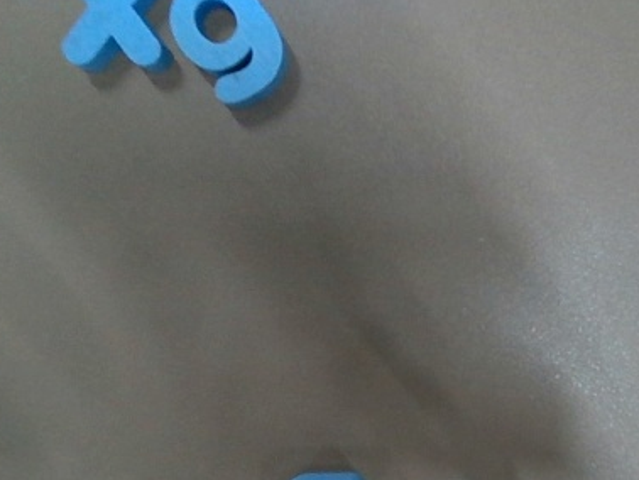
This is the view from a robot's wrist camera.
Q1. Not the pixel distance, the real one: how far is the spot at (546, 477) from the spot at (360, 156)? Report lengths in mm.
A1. 103

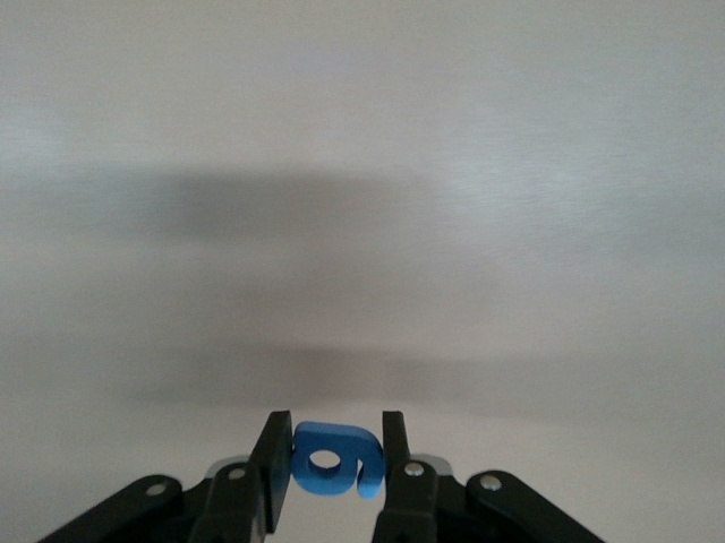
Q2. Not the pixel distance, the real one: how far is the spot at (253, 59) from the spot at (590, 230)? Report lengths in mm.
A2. 169

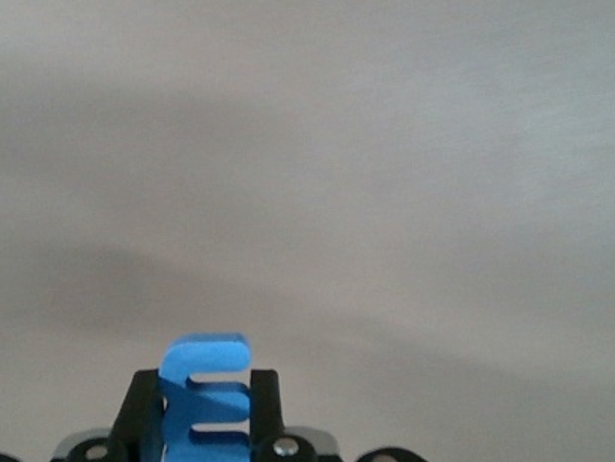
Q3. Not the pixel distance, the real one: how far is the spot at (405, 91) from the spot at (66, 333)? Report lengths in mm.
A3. 178

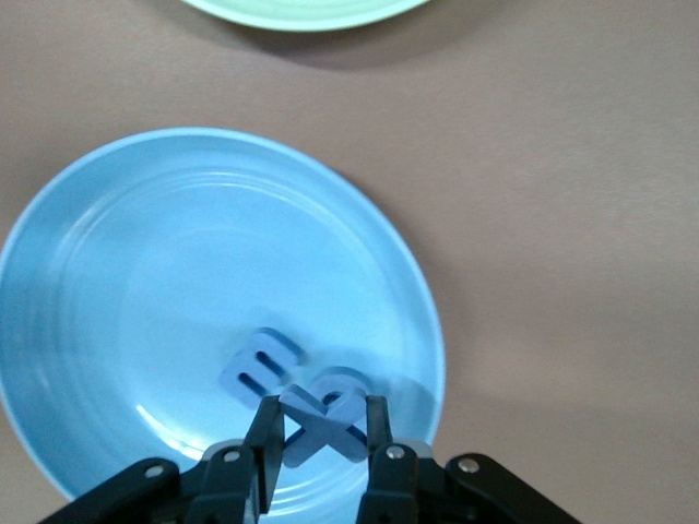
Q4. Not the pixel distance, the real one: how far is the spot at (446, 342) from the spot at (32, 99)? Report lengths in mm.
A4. 228

